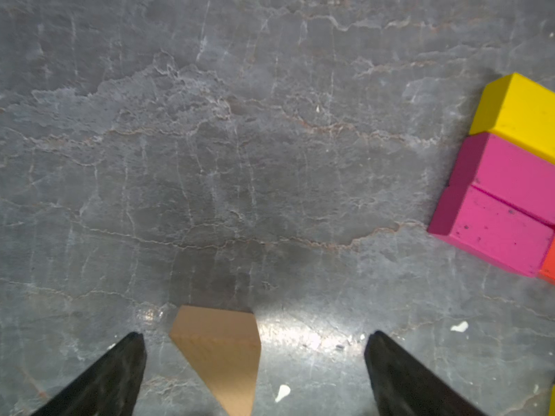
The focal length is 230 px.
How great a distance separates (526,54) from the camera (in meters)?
0.157

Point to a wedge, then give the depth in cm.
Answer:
(220,355), 9.8 cm

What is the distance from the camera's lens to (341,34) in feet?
0.437

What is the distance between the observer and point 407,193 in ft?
0.475

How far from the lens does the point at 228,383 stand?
0.325 ft

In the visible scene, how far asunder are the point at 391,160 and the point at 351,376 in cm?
12.2

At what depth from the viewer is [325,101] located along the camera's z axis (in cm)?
13.3

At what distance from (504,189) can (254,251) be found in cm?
13.9

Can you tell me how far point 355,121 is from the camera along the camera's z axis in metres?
0.137

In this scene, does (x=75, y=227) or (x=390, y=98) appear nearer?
(x=75, y=227)

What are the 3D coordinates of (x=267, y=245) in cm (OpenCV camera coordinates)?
(-0.6, 2.0, 13.0)

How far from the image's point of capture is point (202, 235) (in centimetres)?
12.2

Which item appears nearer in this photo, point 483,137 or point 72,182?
point 72,182

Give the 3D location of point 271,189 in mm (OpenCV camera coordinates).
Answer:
(-4, -9, 129)

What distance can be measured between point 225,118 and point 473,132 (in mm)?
142

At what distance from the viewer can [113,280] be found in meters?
0.113

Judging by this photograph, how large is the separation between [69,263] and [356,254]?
155 millimetres
